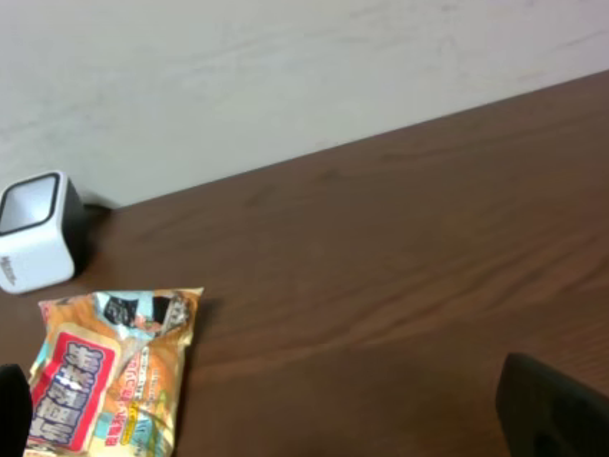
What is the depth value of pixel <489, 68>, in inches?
Roughly 23.2in
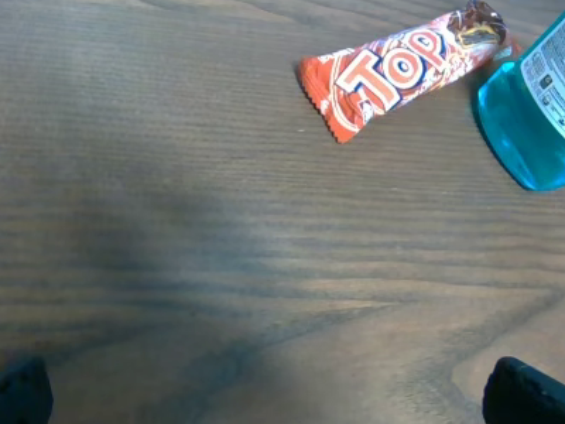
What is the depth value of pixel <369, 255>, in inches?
Roughly 8.8in
